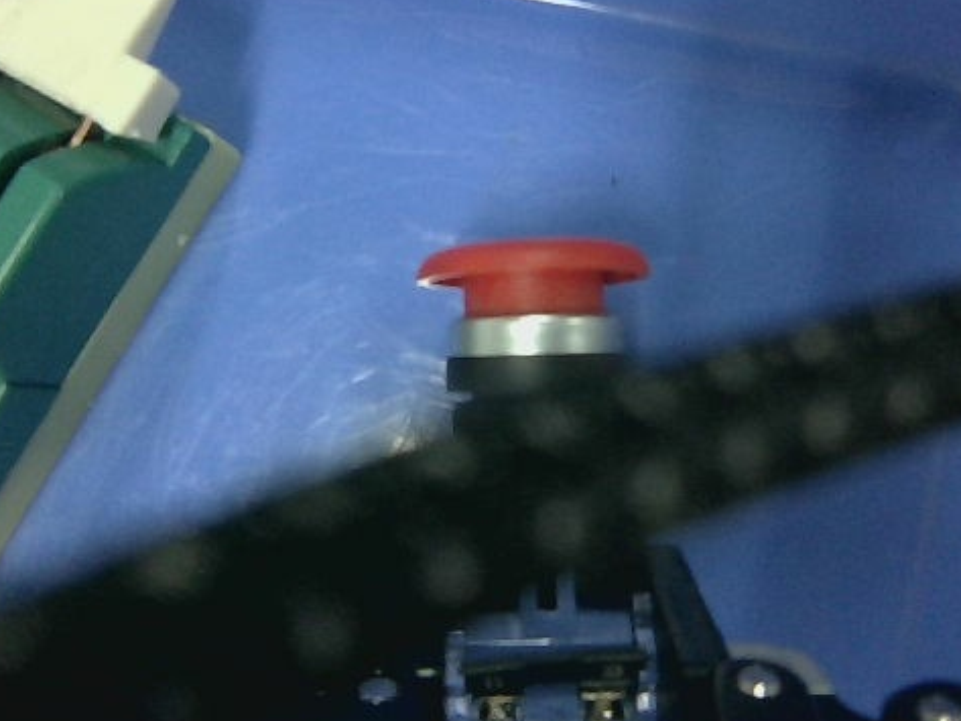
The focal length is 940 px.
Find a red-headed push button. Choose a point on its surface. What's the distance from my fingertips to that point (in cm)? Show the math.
Where the fingertips would meet: pixel (539, 605), depth: about 16.0 cm
Red-headed push button: pixel (545, 275), depth: about 14.8 cm
Ahead = object depth - fingertip depth = 14.8 - 16.0 = -1.2 cm
Right of the fingertips: about 0.0 cm
Down from the fingertips: about -5.6 cm
Straight-line distance = sqrt(ahead^2 + right^2 + down^2) = sqrt((-1.2)^2 + 0.0^2 + (-5.6)^2) = 5.7 cm
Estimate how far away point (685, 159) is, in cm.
17.5
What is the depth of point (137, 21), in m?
0.150
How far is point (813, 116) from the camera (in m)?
0.174
